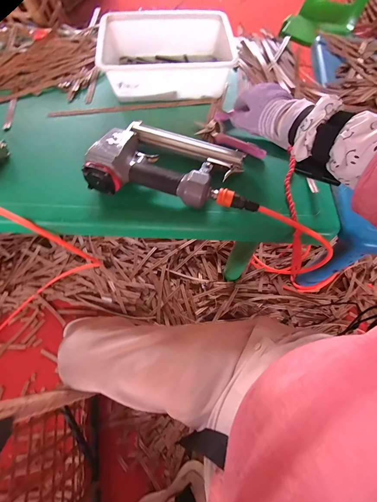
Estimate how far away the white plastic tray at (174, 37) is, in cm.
52.3
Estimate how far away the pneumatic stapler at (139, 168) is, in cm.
40.7
